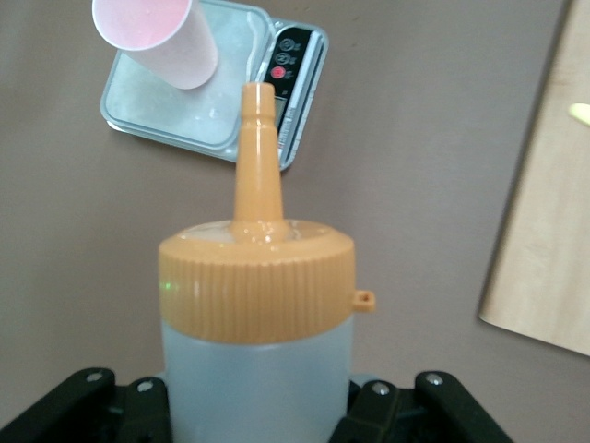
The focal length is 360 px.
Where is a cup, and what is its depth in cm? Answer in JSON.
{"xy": [158, 32], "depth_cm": 25.4}
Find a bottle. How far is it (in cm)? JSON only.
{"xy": [255, 305], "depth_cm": 6.9}
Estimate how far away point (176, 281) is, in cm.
7.5
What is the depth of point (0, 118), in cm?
40.7
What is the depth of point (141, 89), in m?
0.344
